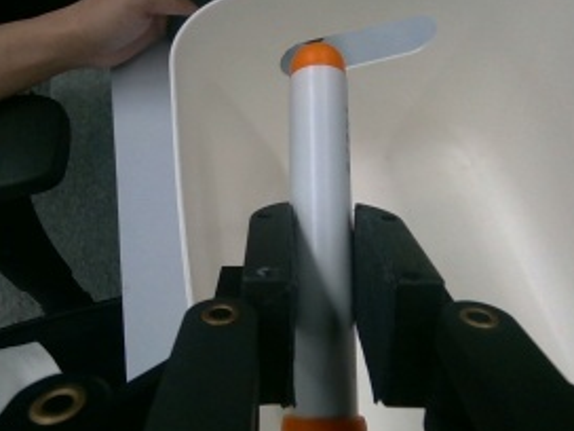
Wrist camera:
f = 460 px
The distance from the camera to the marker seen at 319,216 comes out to 98mm.
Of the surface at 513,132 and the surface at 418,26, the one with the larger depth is the surface at 418,26.
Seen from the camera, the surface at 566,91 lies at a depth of 224mm.
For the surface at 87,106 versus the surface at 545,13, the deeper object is the surface at 87,106.
